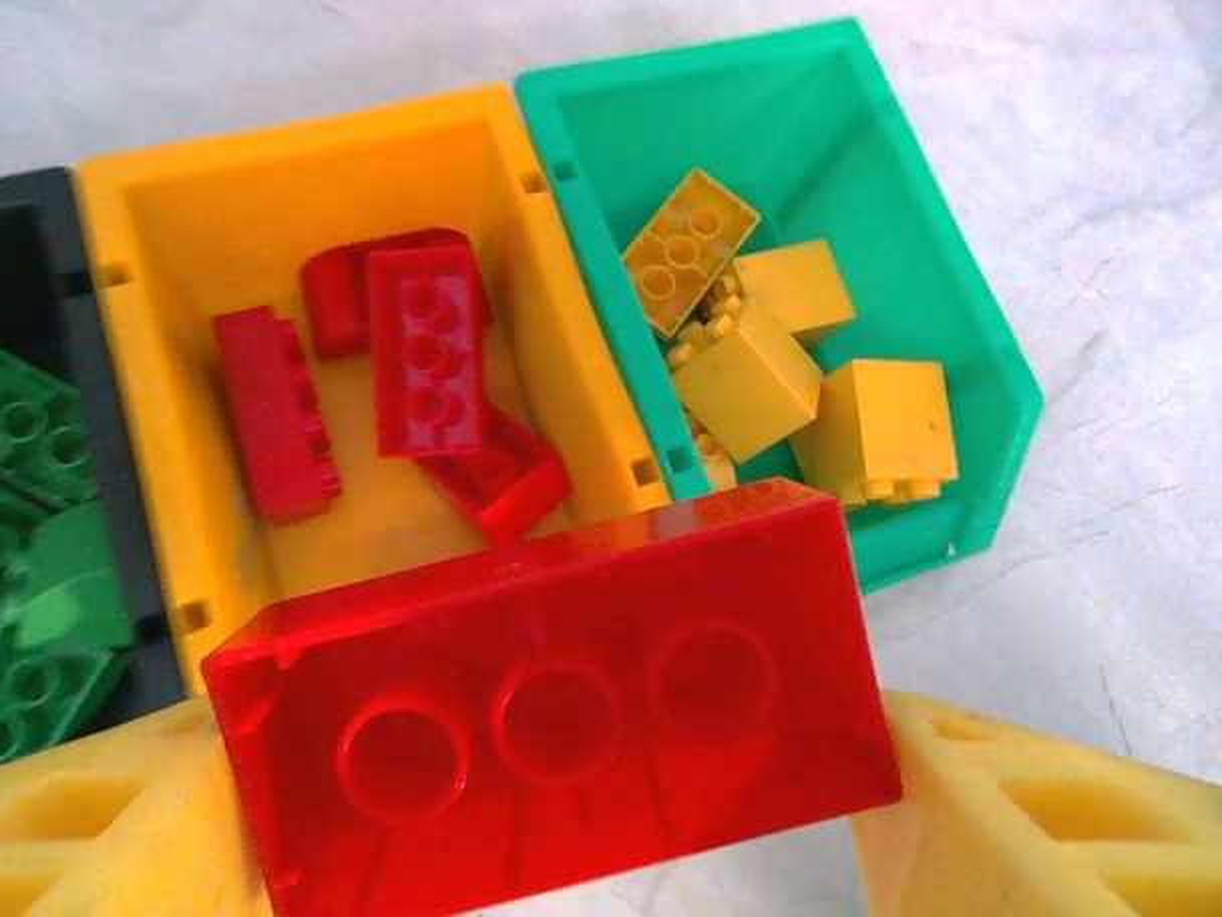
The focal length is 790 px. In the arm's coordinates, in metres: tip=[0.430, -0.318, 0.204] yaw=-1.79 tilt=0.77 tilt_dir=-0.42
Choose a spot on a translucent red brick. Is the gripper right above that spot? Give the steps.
Translucent red brick: at (559, 726)
Where the gripper would land: (574, 735)
Gap right in the picture: about -0.005 m
Gap up in the picture: about 0.002 m
Picture right, in the arm's axes = (cos(yaw), sin(yaw)) = (cos(-1.79), sin(-1.79)) = (-0.217, -0.976)
Picture up, in the arm's axes = (-sin(yaw), cos(yaw)) = (0.976, -0.217)
Move = gap right * picture right + gap up * picture up = -0.005 * (-0.217, -0.976) + 0.002 * (0.976, -0.217) = (0.003, 0.004) m
Target = tip + move = (0.430, -0.318) + (0.003, 0.004) = (0.433, -0.314) m
Length of the move = sqrt(0.003^2 + 0.004^2) = 0.005 m
Lined up (within 0.02 m)? 0.005 < 0.02, so yes
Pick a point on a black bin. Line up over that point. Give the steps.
Black bin: at (17, 254)
Where the gripper would land: (574, 735)
Gap right in the picture: about -0.132 m
Gap up in the picture: about 0.119 m
Picture right, in the arm's axes = (cos(yaw), sin(yaw)) = (cos(-1.79), sin(-1.79)) = (-0.217, -0.976)
Picture up, in the arm's axes = (-sin(yaw), cos(yaw)) = (0.976, -0.217)
Move = gap right * picture right + gap up * picture up = -0.132 * (-0.217, -0.976) + 0.119 * (0.976, -0.217) = (0.145, 0.103) m
Target = tip + move = (0.430, -0.318) + (0.145, 0.103) = (0.575, -0.215) m
Length of the move = sqrt(0.145^2 + 0.103^2) = 0.178 m
Lined up before the move (within 0.02 m)? 0.178 >= 0.02, so no
